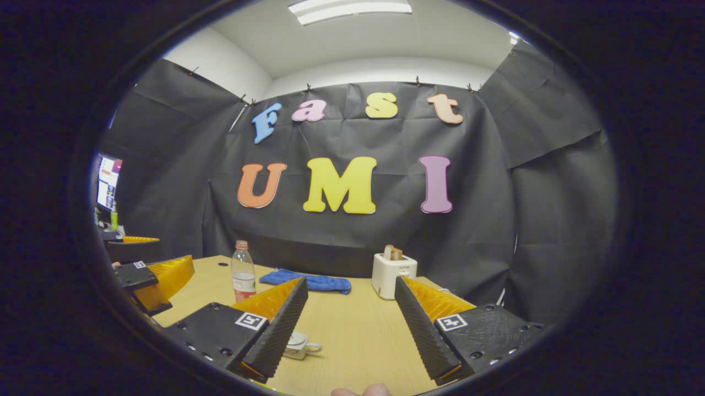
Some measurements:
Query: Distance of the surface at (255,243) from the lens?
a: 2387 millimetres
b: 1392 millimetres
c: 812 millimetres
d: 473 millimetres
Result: c
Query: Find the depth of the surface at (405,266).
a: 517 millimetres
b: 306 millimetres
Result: a
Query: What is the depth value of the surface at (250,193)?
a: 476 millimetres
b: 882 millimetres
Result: b
